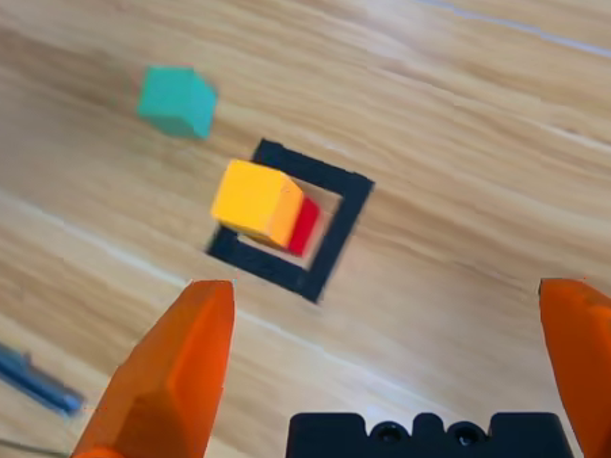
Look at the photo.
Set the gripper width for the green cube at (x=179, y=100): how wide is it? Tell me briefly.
5.5 centimeters
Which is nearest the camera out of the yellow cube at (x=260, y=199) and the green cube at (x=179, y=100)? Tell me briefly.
Looks like the yellow cube.
